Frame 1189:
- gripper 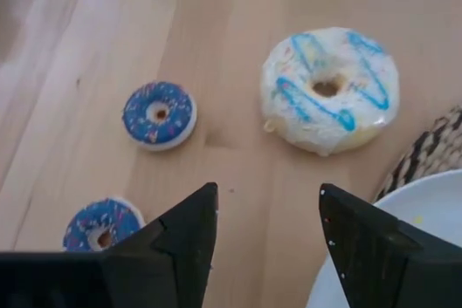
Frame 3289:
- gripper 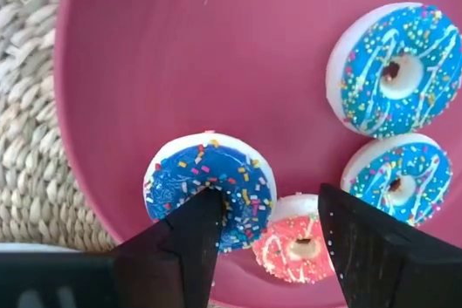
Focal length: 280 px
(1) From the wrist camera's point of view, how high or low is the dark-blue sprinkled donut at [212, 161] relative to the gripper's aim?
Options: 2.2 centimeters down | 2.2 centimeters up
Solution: 2.2 centimeters up
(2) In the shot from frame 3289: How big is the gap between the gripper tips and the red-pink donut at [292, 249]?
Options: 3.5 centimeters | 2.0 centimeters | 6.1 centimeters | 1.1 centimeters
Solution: 3.5 centimeters
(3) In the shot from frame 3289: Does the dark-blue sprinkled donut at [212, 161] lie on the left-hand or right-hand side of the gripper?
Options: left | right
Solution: left
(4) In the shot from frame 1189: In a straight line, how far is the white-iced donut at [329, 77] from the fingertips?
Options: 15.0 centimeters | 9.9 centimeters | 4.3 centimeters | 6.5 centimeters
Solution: 9.9 centimeters
